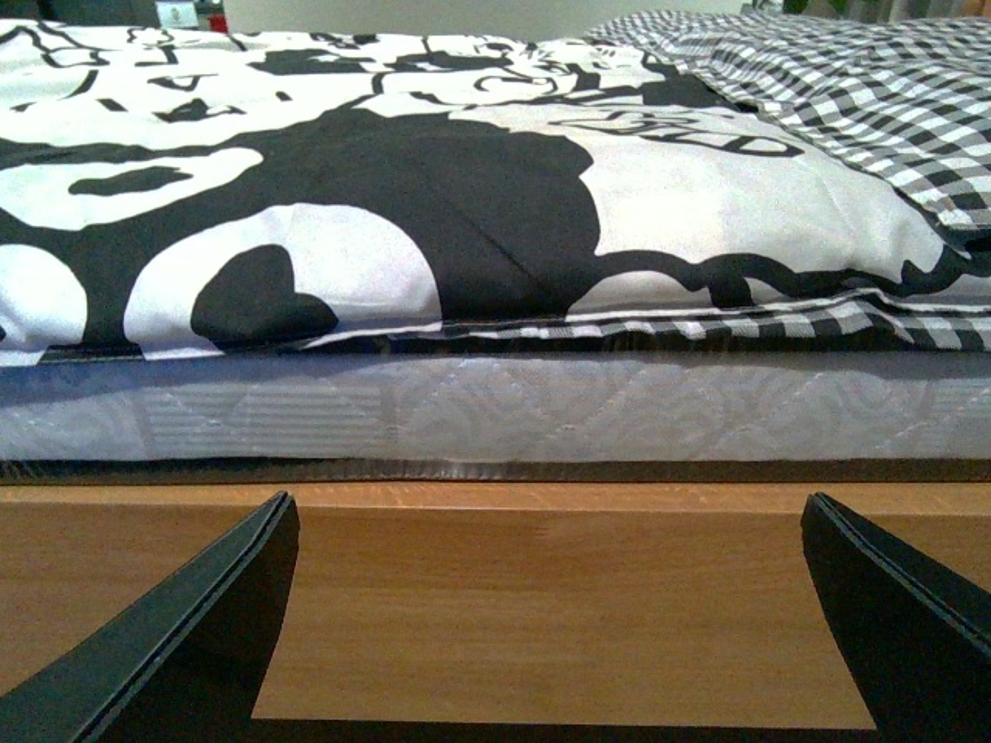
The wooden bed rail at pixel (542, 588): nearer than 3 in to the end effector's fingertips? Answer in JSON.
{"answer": false}
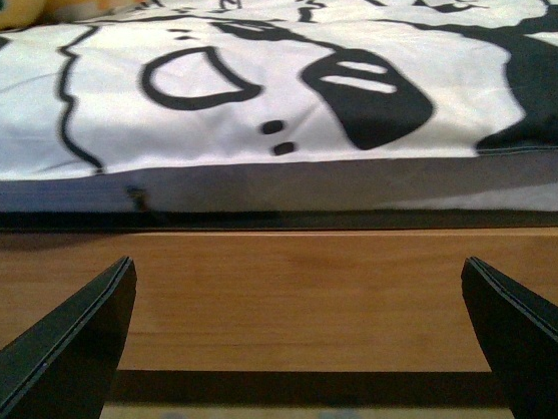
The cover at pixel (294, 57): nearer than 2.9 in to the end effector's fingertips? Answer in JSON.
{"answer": false}
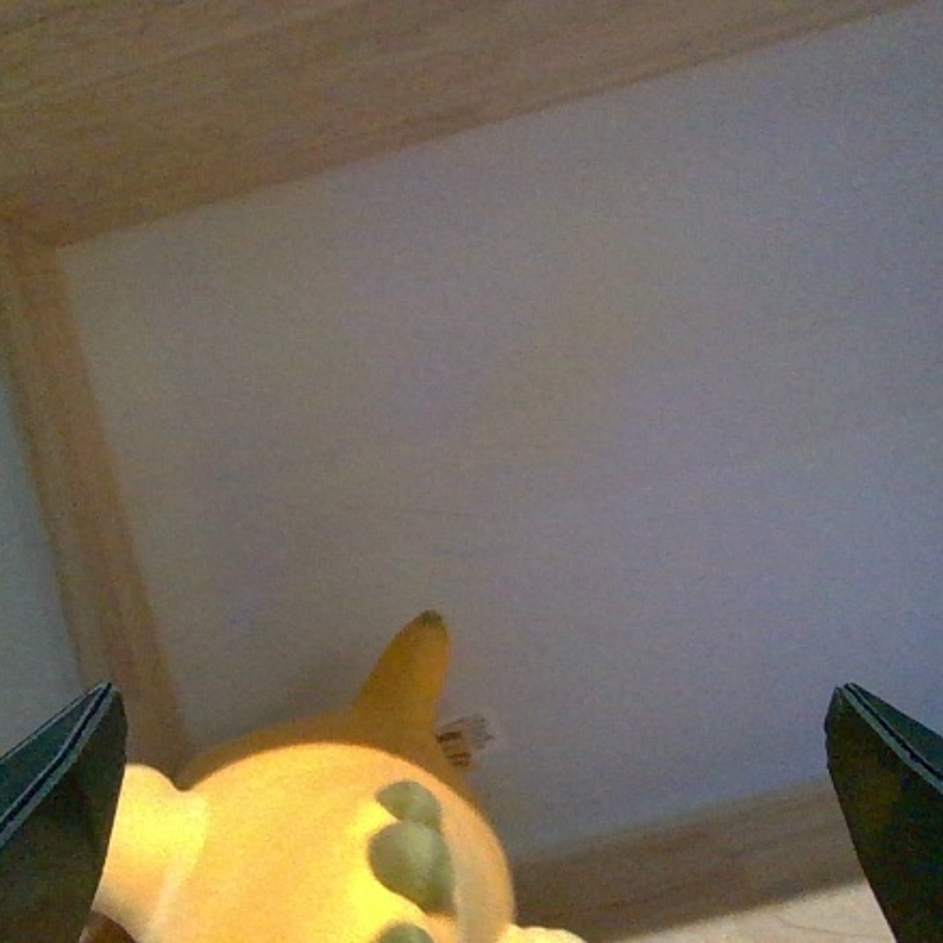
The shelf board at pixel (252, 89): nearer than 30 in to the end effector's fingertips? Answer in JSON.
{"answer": true}
